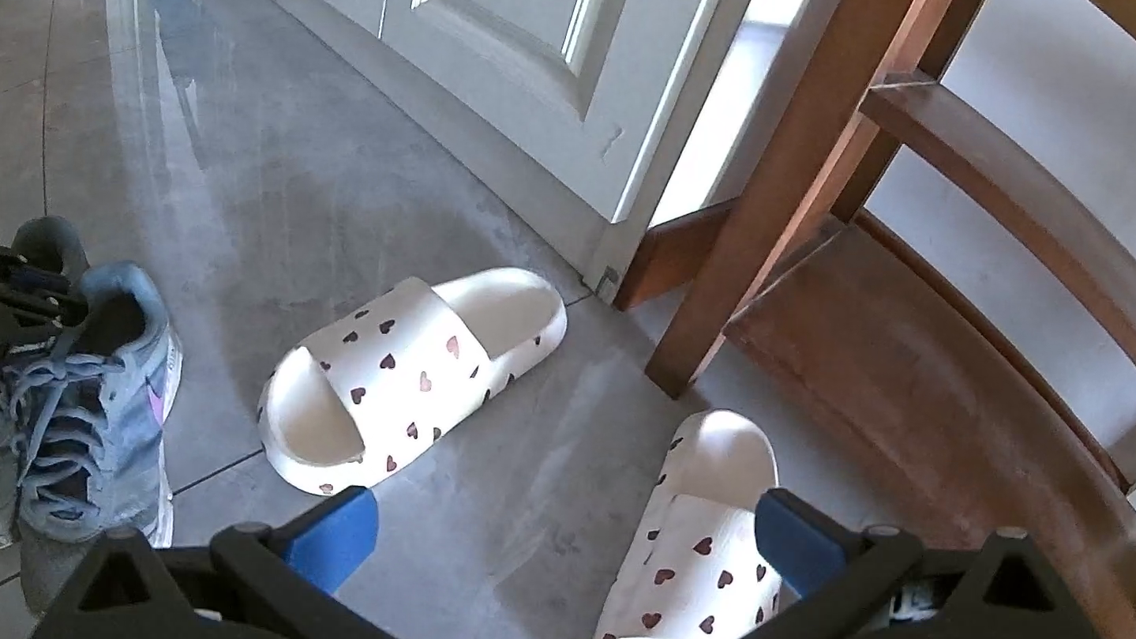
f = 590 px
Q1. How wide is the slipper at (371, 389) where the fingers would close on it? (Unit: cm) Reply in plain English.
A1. Measured across, the slipper at (371, 389) comes to 9.6 centimeters.

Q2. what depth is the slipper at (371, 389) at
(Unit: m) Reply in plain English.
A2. The distance between the lens and the slipper at (371, 389) is 0.327 meters.

